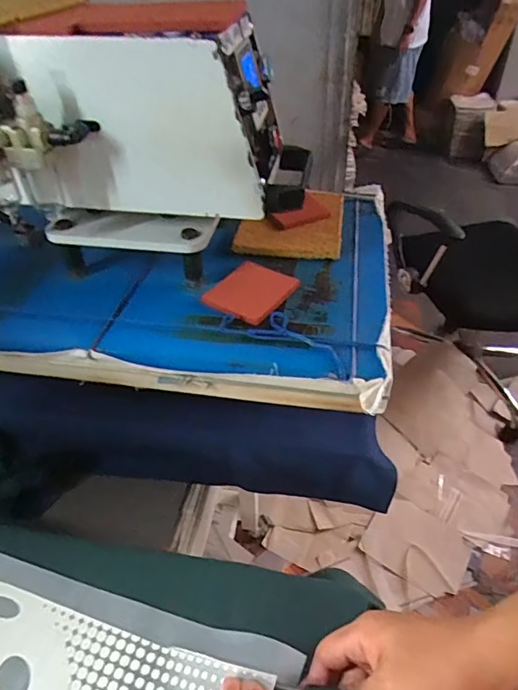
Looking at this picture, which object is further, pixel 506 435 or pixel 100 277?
pixel 506 435

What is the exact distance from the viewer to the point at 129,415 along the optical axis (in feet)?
1.824

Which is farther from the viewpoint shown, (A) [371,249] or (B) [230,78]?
(A) [371,249]

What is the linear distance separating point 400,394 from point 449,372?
243mm

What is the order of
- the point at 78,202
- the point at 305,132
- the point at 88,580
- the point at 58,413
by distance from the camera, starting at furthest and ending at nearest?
1. the point at 305,132
2. the point at 58,413
3. the point at 78,202
4. the point at 88,580

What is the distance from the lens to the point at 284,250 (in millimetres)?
607

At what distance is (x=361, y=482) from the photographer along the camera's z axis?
1.872 ft

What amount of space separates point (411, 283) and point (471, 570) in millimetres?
872

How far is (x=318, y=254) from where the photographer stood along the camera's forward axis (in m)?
0.600

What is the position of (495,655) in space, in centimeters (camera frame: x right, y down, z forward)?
(14.7, 19.4, 29.5)

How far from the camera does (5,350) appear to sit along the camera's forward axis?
50.3 cm

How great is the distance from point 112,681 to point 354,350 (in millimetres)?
350

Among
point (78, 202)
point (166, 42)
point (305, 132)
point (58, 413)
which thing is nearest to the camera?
point (166, 42)

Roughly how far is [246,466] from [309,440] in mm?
93

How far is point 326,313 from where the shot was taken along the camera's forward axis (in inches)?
20.56

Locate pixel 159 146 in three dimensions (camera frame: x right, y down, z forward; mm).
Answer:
(-97, -194, 461)

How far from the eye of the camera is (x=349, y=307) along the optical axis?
52.6 centimetres

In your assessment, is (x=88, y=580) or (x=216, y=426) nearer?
(x=88, y=580)

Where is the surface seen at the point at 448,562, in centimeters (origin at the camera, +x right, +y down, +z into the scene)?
(53.8, 61.8, 134.2)

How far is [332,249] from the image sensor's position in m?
0.599

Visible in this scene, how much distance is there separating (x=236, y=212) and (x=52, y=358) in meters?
0.246

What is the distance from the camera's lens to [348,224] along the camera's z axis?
0.672 metres

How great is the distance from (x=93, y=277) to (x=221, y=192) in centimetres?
19.7
